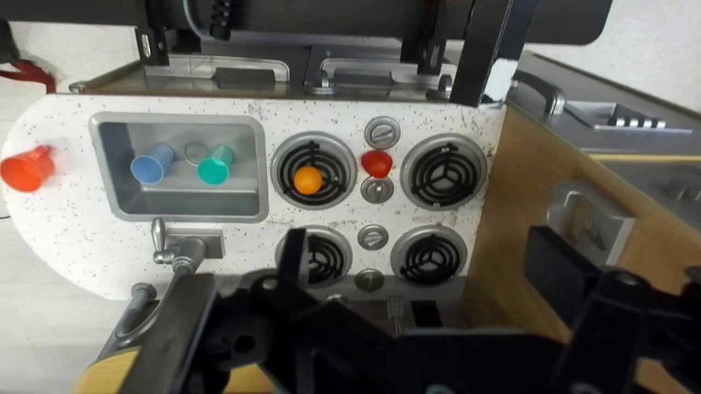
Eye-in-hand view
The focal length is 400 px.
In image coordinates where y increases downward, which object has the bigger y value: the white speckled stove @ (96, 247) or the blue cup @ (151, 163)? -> the white speckled stove
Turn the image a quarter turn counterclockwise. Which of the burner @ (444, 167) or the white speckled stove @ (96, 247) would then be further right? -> the white speckled stove
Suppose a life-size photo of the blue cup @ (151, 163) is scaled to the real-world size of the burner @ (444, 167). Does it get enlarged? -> yes
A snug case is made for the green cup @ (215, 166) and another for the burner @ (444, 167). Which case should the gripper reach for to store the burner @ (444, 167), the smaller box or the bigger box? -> the bigger box
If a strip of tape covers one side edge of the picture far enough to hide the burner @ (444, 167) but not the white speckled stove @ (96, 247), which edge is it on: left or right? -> right
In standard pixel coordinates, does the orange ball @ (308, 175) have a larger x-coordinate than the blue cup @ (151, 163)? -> yes
